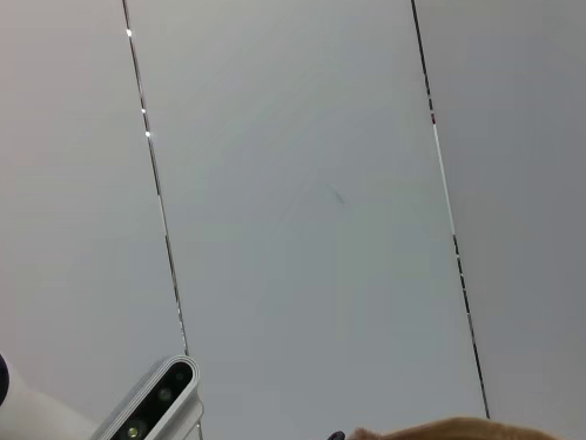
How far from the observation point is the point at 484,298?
963 millimetres

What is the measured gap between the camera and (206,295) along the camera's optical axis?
35.94 inches

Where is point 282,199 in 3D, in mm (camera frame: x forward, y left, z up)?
(951, 14, 28)

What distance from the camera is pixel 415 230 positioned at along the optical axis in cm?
99.9

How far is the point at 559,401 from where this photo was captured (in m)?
0.855

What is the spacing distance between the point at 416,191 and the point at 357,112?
0.139 m

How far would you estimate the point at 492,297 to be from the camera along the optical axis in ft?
3.101

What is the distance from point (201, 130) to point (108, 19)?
0.577ft

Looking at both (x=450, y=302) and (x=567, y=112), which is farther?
(x=450, y=302)

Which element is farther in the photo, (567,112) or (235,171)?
(235,171)

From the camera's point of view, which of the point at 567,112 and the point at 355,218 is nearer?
the point at 567,112

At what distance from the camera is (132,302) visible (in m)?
0.888

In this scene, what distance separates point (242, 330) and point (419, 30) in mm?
492

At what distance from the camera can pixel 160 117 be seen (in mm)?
918

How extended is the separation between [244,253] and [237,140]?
5.87 inches

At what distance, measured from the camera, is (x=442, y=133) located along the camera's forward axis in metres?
1.000

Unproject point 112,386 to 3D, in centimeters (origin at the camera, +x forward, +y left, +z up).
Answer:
(87.3, 21.8, -20.1)

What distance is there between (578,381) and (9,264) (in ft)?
2.222

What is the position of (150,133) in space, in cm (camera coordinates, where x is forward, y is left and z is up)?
(91.4, 18.0, 10.9)

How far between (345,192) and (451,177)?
0.501ft

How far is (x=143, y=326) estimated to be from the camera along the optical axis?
88.9cm
